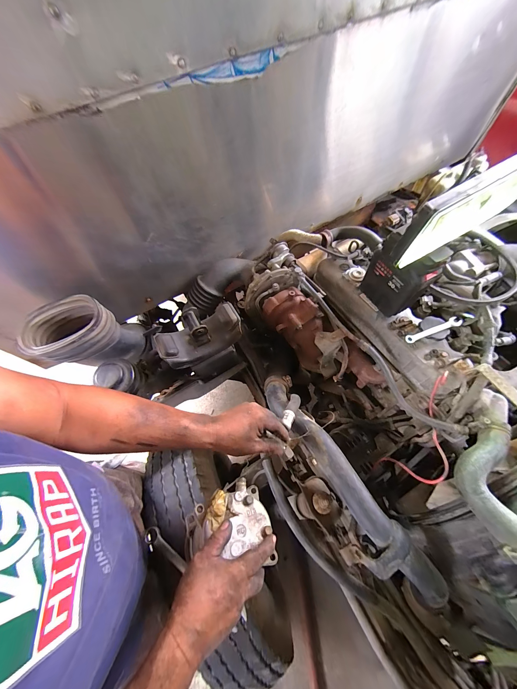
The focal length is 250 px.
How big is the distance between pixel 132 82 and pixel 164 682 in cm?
78.0

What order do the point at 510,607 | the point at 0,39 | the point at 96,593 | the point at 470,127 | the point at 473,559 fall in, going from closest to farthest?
the point at 96,593, the point at 0,39, the point at 510,607, the point at 473,559, the point at 470,127

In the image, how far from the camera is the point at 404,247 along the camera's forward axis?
14.18 inches

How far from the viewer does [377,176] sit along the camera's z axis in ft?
2.700

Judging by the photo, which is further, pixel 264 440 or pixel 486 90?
pixel 486 90

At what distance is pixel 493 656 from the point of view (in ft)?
1.241

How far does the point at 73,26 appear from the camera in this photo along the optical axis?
1.068 feet

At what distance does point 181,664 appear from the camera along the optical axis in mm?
283

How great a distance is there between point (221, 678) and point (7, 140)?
1042mm

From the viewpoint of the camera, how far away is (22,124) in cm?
36.7

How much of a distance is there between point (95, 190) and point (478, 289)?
32.10 inches

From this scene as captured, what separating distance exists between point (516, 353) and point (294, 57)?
3.060ft

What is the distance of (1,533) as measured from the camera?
0.199 meters

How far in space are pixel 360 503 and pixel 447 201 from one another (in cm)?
49.4

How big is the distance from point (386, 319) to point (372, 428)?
30.5cm

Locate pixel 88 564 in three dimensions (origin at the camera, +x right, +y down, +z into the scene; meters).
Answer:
(-0.186, 0.241, 0.276)

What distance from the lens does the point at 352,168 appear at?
2.424ft

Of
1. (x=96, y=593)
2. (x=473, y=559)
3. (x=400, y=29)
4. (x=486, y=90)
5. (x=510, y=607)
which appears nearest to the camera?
(x=96, y=593)

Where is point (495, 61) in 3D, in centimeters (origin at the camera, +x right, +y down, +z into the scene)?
(67.6, -80.6, 72.0)

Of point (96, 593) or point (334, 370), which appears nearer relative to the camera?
point (96, 593)

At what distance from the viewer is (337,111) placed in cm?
58.9

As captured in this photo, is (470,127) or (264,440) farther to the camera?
(470,127)

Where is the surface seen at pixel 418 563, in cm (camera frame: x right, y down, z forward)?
(27.5, 37.8, 43.6)
